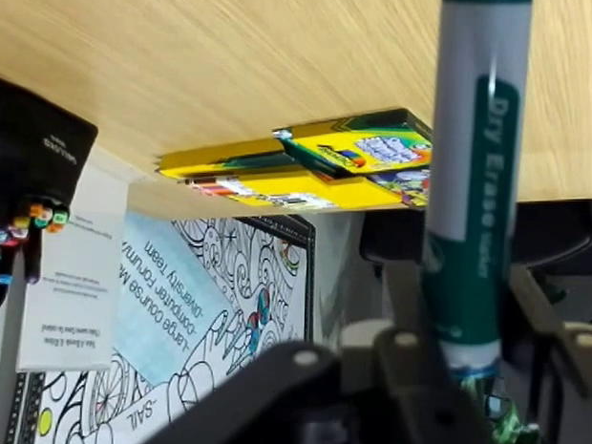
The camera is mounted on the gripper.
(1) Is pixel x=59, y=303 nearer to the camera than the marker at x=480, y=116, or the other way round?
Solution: The marker at x=480, y=116.
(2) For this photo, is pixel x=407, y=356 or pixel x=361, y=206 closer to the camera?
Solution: Pixel x=407, y=356.
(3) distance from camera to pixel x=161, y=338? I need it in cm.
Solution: 143.7 cm.
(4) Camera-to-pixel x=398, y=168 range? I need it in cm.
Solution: 88.3 cm.
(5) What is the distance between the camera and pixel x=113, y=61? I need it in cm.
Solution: 63.0 cm.
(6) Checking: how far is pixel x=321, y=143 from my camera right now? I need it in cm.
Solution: 79.1 cm.
